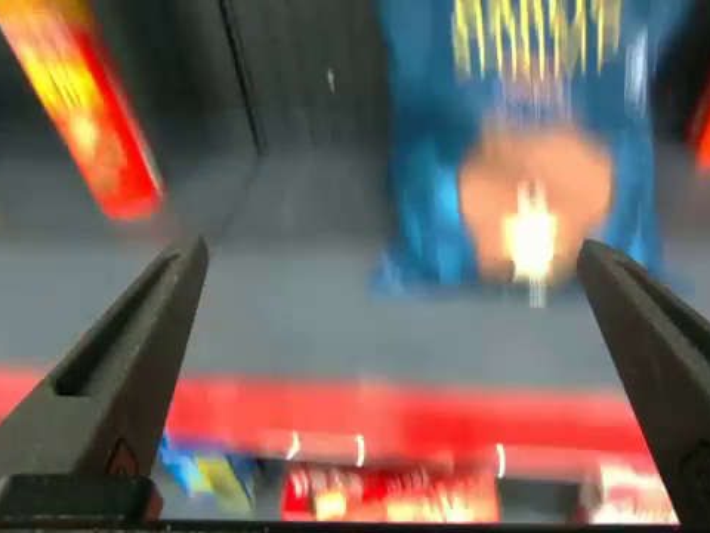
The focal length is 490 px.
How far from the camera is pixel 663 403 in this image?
8.7 centimetres

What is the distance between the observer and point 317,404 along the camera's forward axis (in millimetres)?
290

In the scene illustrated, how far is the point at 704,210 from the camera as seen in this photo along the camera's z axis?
1.184 feet

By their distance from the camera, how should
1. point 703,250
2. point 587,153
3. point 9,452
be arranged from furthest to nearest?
point 703,250 → point 587,153 → point 9,452

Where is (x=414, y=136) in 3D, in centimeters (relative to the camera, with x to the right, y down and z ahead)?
(3.8, -8.2, 30.6)

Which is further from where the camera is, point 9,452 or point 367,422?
point 367,422

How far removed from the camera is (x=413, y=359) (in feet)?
0.95

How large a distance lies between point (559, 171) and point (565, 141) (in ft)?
0.05

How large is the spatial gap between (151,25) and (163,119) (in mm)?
96

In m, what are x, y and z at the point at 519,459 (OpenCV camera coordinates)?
(0.096, 0.113, 0.279)

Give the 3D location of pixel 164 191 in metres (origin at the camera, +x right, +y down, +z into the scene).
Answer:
(-0.189, -0.074, 0.481)

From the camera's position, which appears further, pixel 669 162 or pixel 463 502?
pixel 463 502

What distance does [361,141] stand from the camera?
0.51 m

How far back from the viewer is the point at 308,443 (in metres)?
0.30

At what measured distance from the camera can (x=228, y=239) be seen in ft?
1.34

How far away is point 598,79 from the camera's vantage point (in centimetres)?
25.2

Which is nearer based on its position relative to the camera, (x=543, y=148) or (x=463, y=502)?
(x=543, y=148)

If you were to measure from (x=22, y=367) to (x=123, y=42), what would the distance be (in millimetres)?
322

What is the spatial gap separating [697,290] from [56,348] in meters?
0.43

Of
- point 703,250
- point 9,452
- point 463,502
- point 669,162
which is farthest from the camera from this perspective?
point 463,502

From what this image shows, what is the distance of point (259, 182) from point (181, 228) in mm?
88

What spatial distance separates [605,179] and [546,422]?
13.7cm

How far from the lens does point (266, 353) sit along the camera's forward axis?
30.9cm
